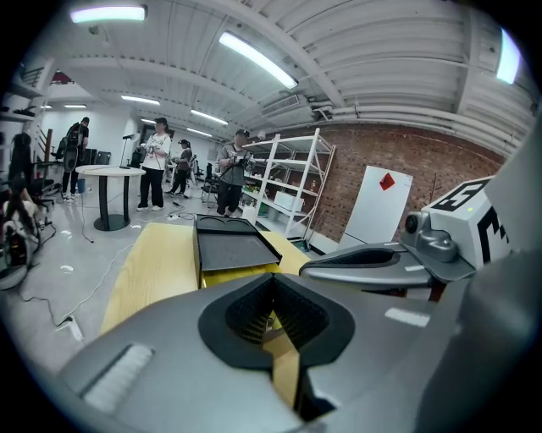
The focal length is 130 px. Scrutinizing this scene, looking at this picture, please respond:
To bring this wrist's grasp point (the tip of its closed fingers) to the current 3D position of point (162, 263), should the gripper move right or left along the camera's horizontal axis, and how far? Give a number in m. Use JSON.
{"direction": "left", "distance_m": 0.556}

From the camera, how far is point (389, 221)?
207.2 centimetres

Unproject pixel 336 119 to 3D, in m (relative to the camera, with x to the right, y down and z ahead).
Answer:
(2.207, -3.346, 3.662)

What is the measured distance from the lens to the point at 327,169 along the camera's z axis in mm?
4284

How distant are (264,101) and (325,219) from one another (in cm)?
604.4

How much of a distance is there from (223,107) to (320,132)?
605.7 cm

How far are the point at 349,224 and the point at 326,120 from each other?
4034 millimetres

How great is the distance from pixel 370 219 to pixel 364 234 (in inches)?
14.07

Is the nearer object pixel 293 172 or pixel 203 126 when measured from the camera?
pixel 293 172

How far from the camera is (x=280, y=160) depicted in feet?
14.831

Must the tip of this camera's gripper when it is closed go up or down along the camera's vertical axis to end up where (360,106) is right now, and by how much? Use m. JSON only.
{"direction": "up", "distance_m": 3.247}

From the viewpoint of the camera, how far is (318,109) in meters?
3.707

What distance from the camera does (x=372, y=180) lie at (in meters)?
2.354

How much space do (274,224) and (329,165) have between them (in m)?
3.131

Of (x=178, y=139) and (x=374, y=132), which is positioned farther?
(x=178, y=139)

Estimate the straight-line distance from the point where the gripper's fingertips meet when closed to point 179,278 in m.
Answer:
0.602

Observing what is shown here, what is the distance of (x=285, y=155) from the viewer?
6.041 metres

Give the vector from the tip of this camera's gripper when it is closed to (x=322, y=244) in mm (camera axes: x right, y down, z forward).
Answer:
(1735, 1076, 4309)

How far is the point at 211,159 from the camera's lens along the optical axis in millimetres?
10969

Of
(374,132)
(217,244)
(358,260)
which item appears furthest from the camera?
(374,132)

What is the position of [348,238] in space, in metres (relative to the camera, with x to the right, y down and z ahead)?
(1.733, 0.588, 2.720)

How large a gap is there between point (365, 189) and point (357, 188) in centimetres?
136.6

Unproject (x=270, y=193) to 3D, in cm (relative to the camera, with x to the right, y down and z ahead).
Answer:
(-18.8, -107.7, 659.0)

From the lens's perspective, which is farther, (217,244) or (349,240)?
(349,240)

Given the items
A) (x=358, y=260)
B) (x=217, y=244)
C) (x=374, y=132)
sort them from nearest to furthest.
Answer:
(x=358, y=260) → (x=217, y=244) → (x=374, y=132)

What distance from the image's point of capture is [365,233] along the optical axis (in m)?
2.441

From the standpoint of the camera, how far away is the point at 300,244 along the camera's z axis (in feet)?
15.244
